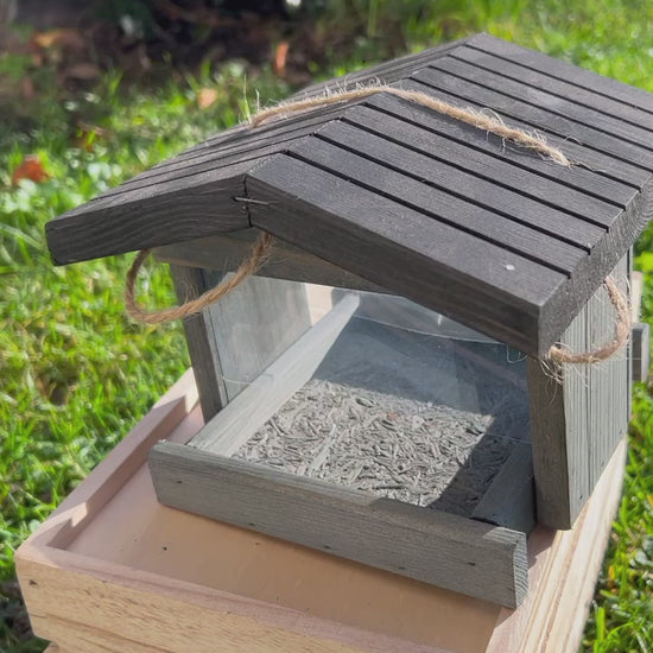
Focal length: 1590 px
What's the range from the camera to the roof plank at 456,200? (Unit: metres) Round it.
0.63m
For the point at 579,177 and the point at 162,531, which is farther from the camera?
The point at 162,531
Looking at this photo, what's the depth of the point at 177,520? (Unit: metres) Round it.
0.78m
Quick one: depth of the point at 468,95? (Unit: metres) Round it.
0.71m
